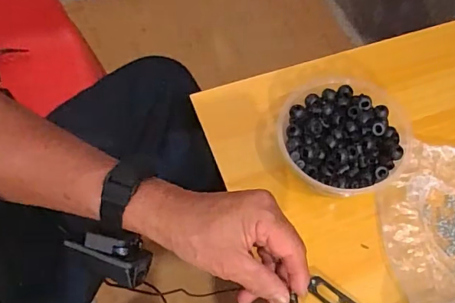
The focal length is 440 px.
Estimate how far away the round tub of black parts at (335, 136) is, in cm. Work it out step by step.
Edges: (276, 136), (411, 136)
Actual size ≈ 15.3 cm
Apparent size = 411 - 276 = 135 px
Distance = focal length * actual size / apparent size = 440 * 15.3 / 135 = 49.9 cm
